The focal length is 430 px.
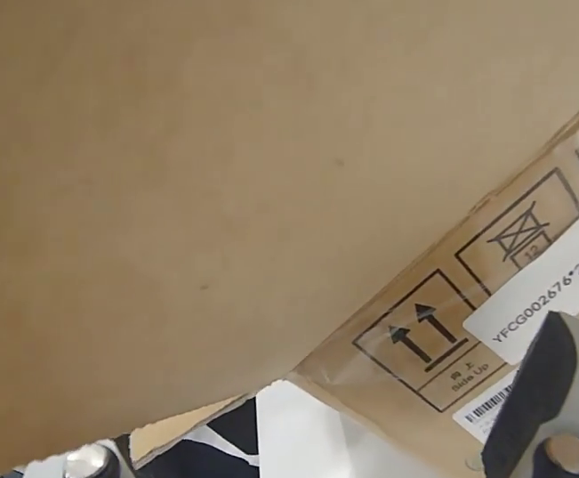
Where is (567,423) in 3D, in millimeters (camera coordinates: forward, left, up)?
(72, -52, -35)

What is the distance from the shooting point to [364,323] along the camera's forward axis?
0.12m

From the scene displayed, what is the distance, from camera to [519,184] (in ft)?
0.33

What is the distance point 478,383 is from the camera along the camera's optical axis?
0.13 metres

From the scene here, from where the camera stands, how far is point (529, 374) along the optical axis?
0.09 metres

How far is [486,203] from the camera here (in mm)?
102

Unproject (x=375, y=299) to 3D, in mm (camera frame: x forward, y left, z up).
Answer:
(111, -22, -17)

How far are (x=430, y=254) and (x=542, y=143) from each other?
37mm

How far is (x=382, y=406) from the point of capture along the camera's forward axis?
0.13m

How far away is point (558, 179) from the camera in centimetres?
10.3

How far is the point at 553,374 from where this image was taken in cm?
8.1

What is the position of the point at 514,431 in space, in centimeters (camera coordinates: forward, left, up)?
(8.1, -4.7, -4.1)

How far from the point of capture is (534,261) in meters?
0.11
